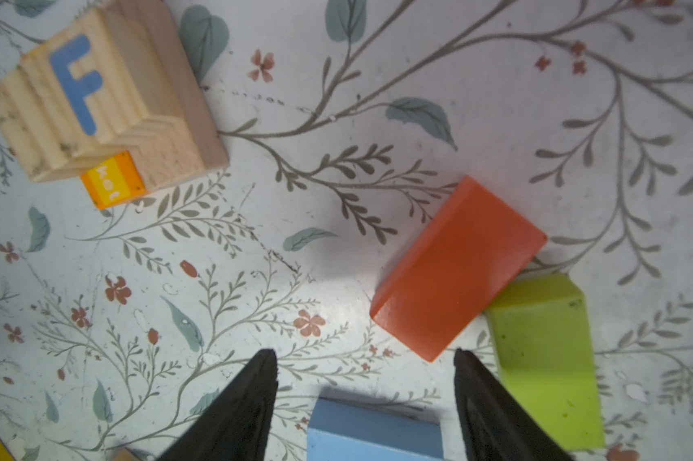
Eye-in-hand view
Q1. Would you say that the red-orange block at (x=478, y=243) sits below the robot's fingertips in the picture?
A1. Nope.

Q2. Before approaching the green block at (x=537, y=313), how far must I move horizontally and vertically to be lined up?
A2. Go 59 millimeters to the right and 18 millimeters up.

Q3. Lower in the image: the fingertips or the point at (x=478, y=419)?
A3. In the image, the point at (x=478, y=419) appears lower than the fingertips.

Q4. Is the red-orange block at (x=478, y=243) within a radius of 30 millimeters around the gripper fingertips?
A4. nope

